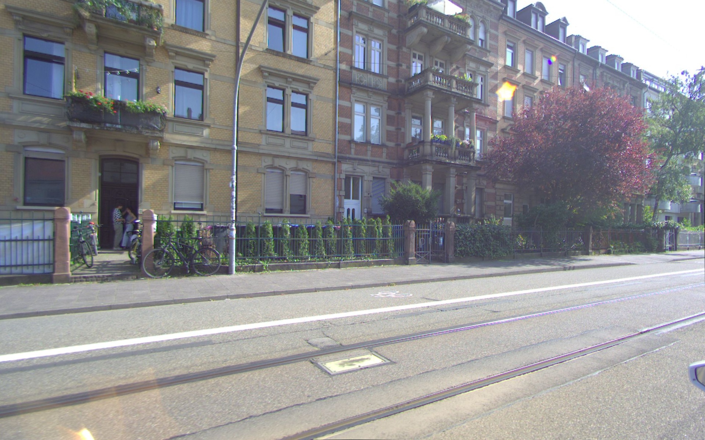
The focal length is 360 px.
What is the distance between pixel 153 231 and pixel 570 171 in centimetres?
1796

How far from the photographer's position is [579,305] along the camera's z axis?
22.4 feet

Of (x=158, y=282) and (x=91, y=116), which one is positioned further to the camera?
(x=91, y=116)

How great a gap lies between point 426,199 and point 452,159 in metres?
4.65

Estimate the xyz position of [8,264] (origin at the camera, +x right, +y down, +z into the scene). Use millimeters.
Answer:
(-7379, 863, 7702)

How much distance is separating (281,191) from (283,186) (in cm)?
24

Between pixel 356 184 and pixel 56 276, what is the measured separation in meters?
13.9

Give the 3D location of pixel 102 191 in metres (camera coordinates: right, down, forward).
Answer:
(-10.20, -1.21, 14.58)

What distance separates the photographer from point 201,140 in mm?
15056

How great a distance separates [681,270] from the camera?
12.6 m

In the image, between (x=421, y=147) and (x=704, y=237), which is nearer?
(x=421, y=147)

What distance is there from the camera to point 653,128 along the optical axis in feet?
102

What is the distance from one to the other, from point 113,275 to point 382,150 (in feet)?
47.3

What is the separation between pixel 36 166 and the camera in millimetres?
16097

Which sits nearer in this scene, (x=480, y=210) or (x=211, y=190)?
(x=211, y=190)

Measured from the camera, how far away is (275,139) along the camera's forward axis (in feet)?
54.8

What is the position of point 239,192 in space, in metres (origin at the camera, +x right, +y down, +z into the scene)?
(-5.07, -1.27, 15.87)

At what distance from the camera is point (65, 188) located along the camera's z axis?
507 inches

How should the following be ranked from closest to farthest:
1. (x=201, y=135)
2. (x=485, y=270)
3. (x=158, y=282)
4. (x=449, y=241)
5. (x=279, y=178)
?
(x=158, y=282)
(x=485, y=270)
(x=449, y=241)
(x=201, y=135)
(x=279, y=178)

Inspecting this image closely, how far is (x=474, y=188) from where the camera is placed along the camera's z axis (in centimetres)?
2434

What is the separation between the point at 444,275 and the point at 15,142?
14776 millimetres

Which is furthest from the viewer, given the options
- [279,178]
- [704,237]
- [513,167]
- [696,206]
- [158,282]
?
[696,206]

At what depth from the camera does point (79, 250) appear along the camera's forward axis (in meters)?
9.60
